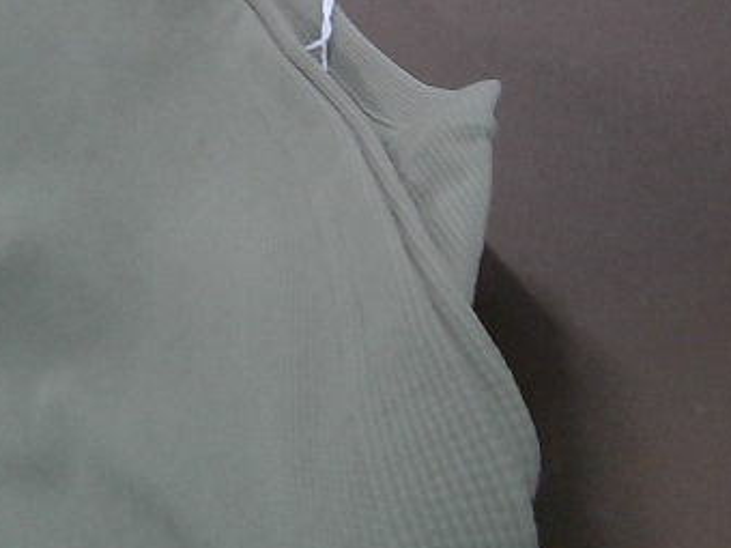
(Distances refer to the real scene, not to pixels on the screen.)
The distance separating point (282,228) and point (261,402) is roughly 55 millimetres.
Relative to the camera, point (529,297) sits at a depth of 330 millimetres.
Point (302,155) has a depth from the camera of 321 millimetres.
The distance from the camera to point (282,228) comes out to 318 millimetres.
